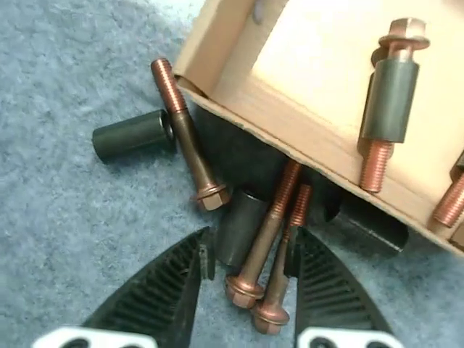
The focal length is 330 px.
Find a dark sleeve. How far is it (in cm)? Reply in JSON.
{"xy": [133, 135], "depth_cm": 14.8}
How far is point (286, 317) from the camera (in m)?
0.159
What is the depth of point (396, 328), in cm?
17.0
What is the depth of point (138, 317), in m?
0.079
